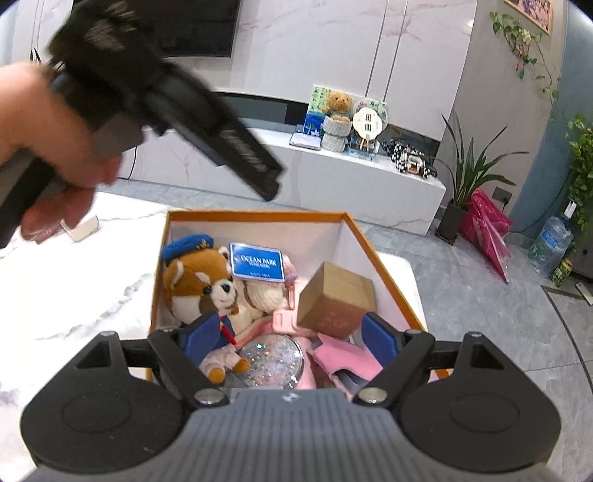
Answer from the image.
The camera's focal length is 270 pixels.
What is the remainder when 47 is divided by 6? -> The remainder is 5.
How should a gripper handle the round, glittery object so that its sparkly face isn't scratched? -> Grip it lightly by its rim and avoid rubbing the sparkly face.
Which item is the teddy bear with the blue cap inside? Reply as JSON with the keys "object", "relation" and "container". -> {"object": "teddy bear with blue cap", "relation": "in", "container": "open box"}
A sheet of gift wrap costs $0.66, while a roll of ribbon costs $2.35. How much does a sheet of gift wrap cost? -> A sheet of gift wrap costs $0.66.
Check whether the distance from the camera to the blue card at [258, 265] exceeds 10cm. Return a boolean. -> true
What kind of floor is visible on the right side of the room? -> The floor is covered in grey tiles.
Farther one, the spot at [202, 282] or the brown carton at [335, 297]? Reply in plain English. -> The brown carton, it's more distant.
